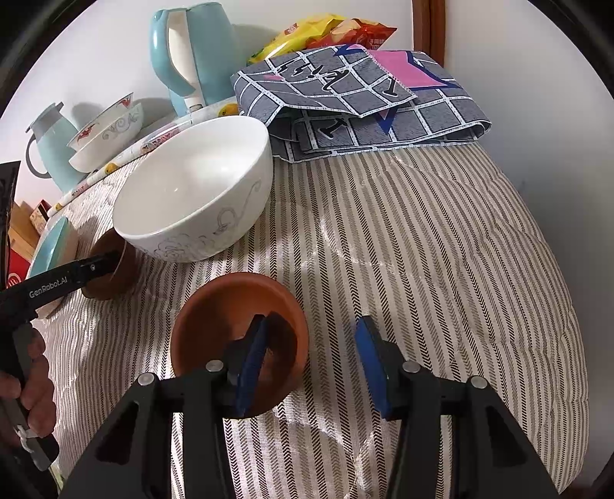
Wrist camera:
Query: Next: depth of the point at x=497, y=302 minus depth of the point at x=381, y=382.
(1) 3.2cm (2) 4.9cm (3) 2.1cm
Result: 2
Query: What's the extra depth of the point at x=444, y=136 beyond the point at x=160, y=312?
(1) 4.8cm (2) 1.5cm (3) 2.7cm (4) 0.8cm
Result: 1
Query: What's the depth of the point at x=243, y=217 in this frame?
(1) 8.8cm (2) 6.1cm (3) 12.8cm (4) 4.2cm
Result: 3
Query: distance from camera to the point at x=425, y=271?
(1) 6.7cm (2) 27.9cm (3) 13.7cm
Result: 3
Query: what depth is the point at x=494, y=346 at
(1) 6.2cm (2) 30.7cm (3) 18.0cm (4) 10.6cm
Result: 4
